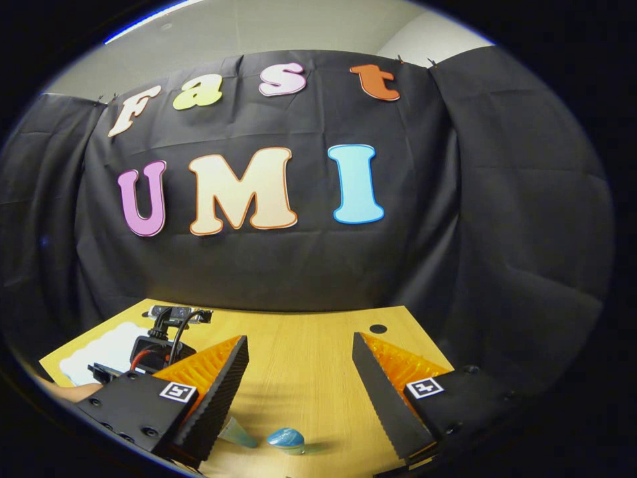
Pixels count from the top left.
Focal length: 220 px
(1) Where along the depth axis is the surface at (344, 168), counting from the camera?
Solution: That's 66.2 centimeters.
